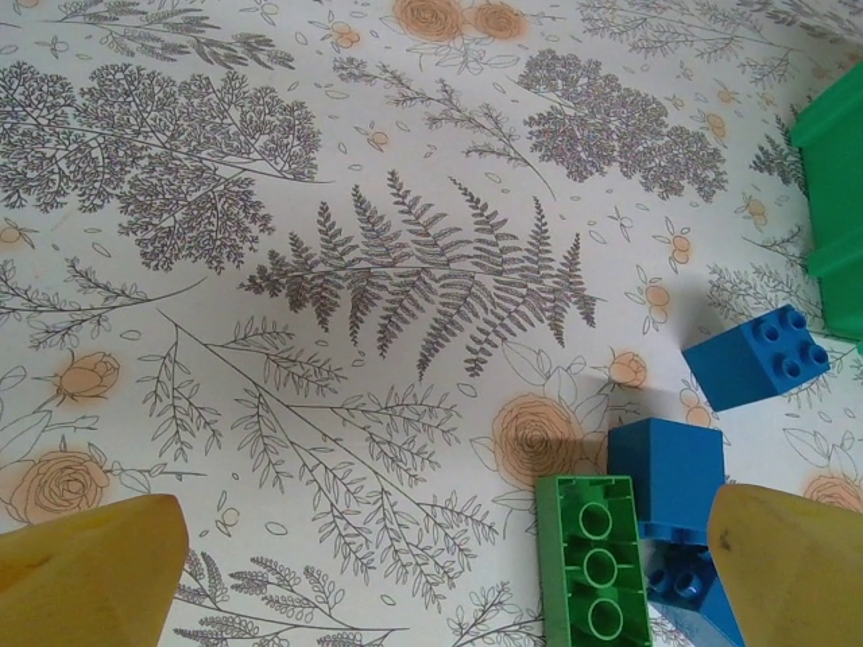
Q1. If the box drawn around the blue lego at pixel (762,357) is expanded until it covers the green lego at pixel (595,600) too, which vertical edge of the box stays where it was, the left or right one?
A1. right

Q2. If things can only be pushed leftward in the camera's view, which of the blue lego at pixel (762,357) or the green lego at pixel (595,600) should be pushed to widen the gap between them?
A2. the green lego

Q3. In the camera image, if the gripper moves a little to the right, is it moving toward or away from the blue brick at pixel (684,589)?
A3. toward

